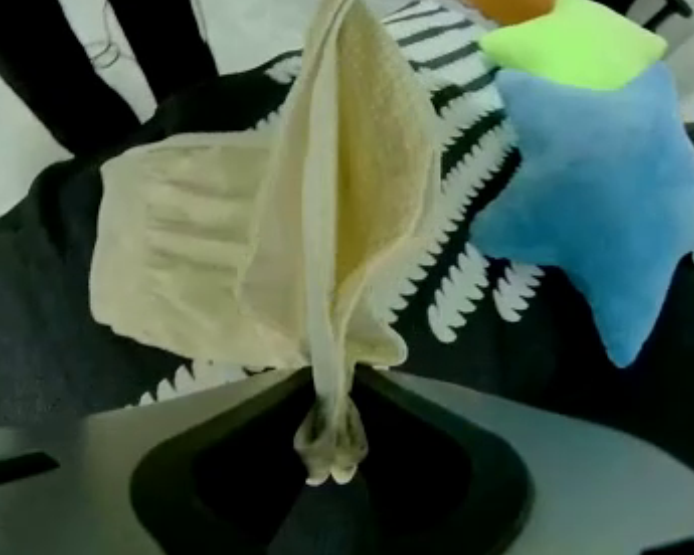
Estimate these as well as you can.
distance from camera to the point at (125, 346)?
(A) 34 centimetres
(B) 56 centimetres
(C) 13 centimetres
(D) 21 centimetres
(D) 21 centimetres
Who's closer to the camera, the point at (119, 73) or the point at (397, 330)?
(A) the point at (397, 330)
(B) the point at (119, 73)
(A) the point at (397, 330)
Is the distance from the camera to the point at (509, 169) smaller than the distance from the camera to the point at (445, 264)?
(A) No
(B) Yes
(A) No
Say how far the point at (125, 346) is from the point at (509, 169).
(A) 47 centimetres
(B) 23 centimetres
(A) 47 centimetres
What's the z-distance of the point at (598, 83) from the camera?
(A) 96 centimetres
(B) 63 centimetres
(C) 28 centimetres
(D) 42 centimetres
(C) 28 centimetres
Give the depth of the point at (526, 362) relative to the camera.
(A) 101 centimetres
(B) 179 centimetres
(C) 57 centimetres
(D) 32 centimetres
(D) 32 centimetres
